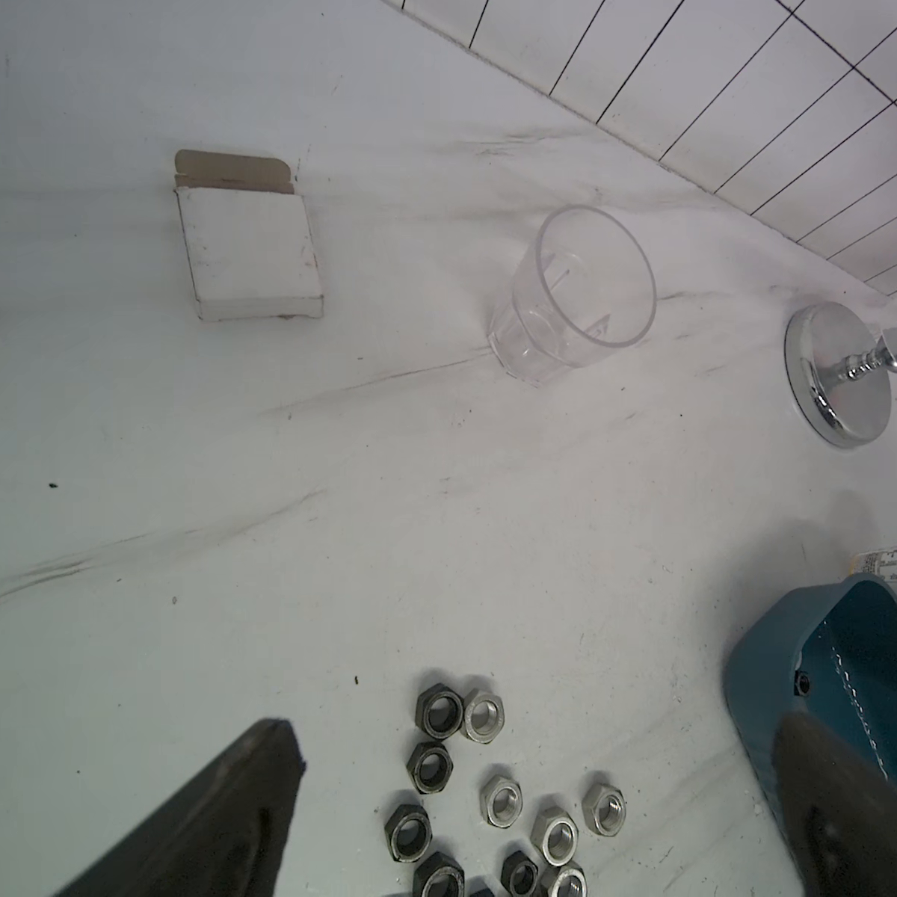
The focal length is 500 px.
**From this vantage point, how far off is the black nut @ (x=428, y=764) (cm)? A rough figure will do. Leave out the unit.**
27

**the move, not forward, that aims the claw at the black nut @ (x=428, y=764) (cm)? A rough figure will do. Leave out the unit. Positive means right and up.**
[-5, -18]

